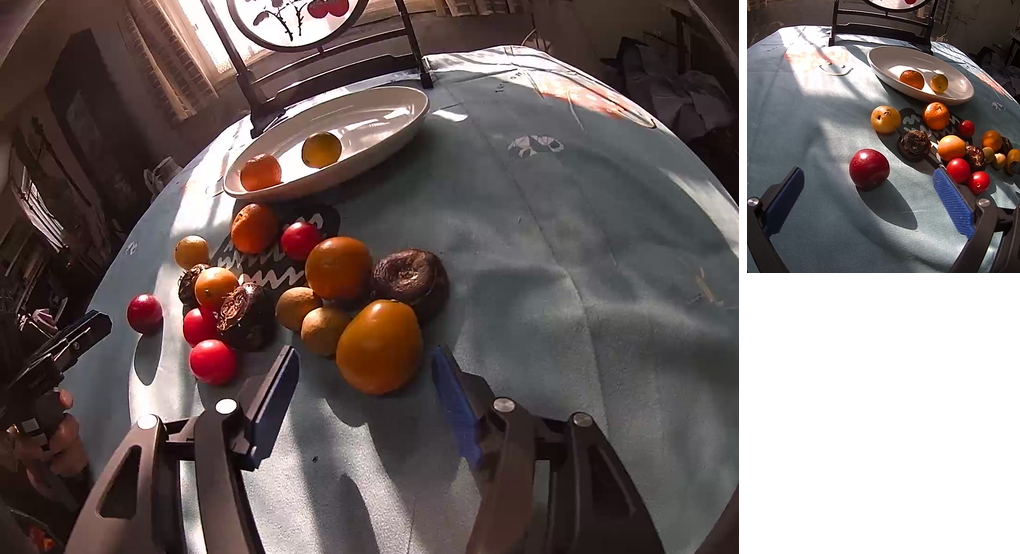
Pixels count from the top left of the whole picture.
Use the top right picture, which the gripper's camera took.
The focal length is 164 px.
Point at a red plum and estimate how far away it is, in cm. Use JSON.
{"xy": [869, 168], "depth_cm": 14.3}
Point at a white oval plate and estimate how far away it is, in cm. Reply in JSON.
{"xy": [887, 64], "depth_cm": 37.8}
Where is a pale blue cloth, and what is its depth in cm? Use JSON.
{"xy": [774, 112], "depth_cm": 20.9}
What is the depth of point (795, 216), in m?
0.122
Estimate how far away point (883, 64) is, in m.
0.374
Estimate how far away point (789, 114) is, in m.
0.211
